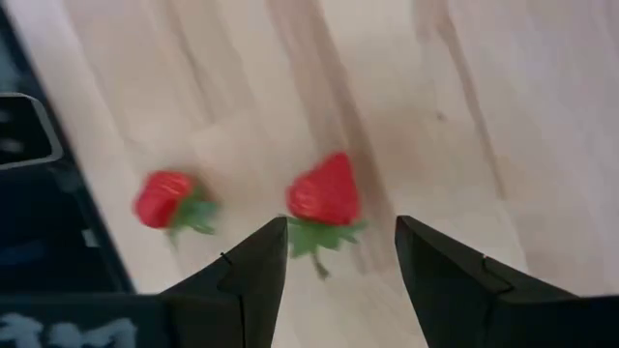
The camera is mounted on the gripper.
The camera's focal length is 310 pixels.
(1) Which has the larger distance to the camera, the spot at (551, 212) or the spot at (208, 133)?
Solution: The spot at (208, 133).
(2) Where along the depth axis is the spot at (350, 249), counting from the camera?
Solution: 6.3 inches.
(3) From the spot at (234, 116), how far is the spot at (551, 212)?
Solution: 6.0 inches.
(4) how far away is the spot at (397, 89) from the camera in this shot
Solution: 5.4 inches.
(5) Compared with the spot at (490, 131), is the spot at (44, 125) closer to the camera?
Solution: No.
(6) what depth is the spot at (234, 116) at
Solution: 6.4 inches.
(7) Q: distance between the spot at (397, 89) and the spot at (490, 131)?
Solution: 1.7 inches.
